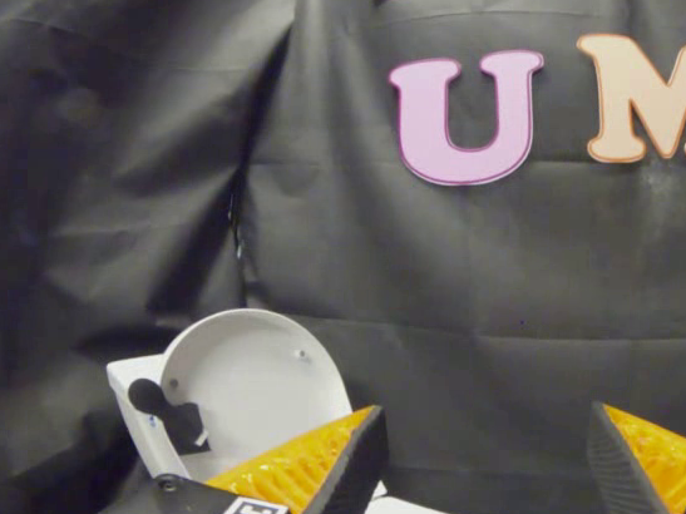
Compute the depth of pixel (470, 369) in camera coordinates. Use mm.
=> 713 millimetres
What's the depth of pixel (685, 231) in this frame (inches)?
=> 20.3 inches
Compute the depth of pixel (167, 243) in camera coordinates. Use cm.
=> 77.2 centimetres
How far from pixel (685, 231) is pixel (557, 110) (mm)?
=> 343 millimetres
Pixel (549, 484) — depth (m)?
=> 0.637 metres
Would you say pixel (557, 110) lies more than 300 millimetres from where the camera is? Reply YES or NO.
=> YES
